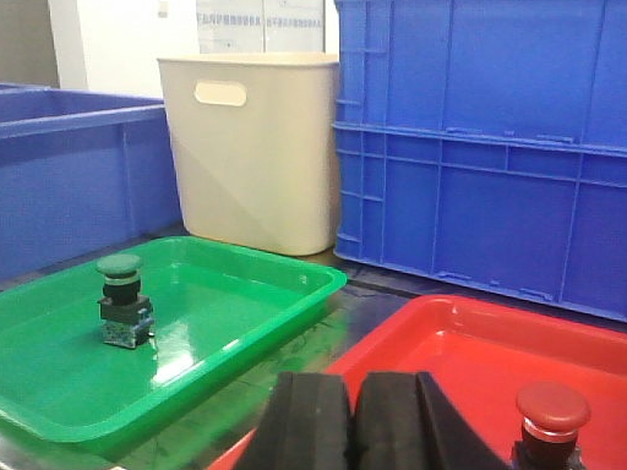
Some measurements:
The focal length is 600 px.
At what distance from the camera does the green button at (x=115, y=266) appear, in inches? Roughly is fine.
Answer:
It's roughly 20 in from the lens.
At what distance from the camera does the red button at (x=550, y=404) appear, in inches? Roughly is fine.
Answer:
It's roughly 13 in from the lens.
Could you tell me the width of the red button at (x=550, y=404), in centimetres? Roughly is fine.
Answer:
I'd put it at 4 cm.
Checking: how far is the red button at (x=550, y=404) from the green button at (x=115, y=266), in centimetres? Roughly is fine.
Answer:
Roughly 36 cm in a straight line.
